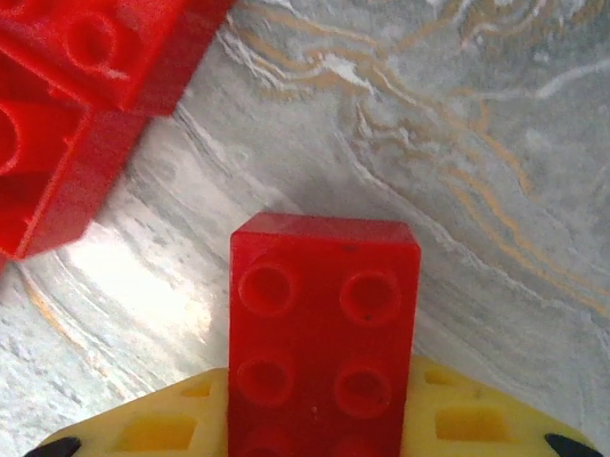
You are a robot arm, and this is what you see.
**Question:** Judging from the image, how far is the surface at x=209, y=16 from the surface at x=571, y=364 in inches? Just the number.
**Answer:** 3.9

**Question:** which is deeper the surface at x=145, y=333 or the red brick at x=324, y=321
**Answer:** surface at x=145, y=333

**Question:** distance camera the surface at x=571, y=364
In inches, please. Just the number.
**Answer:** 3.6

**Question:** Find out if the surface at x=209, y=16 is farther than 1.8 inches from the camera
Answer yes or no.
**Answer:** Yes.

